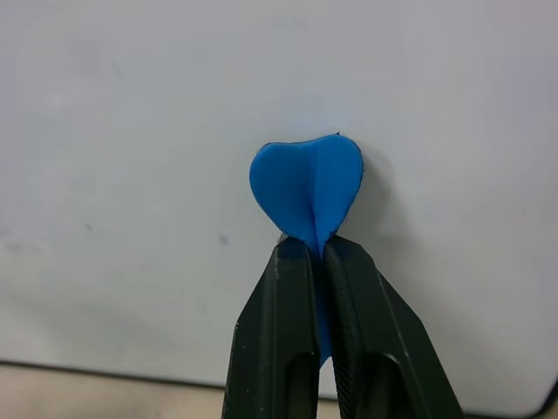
- width of the eraser in scene: 2.8 cm
